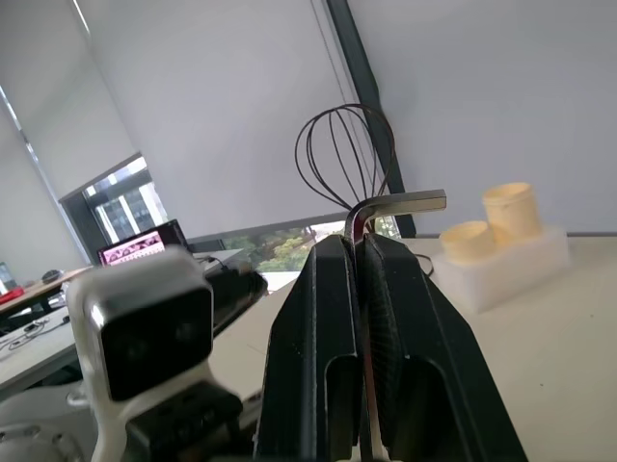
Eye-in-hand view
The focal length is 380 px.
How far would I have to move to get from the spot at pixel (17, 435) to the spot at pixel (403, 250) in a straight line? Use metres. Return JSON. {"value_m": 0.224}
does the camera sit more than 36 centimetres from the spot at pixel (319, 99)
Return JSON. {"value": true}
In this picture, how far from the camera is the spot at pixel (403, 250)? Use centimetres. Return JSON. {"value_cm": 8.2}
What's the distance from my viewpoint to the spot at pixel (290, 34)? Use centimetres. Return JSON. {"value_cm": 82.9}
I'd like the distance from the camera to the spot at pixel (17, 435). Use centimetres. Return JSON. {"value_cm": 19.3}
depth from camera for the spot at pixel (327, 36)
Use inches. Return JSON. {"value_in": 31.0}
